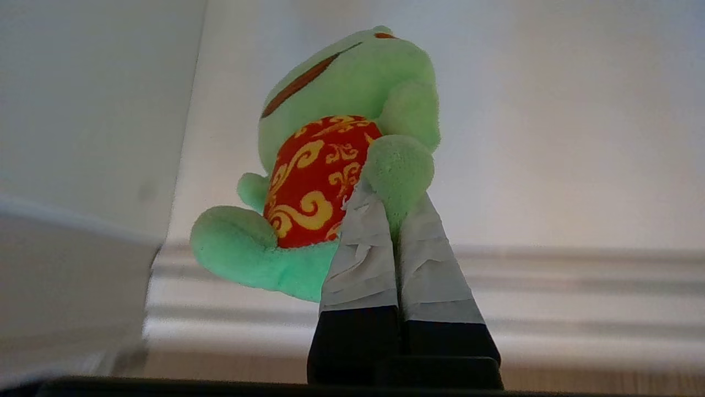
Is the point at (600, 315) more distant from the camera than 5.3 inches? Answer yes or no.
Yes.
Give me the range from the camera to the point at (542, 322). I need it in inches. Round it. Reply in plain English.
The z-distance from the camera to the point at (542, 322) is 13 inches.
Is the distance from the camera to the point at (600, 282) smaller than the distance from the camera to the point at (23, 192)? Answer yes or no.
No.
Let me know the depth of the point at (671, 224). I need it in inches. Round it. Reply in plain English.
The range from the camera to the point at (671, 224) is 13 inches.
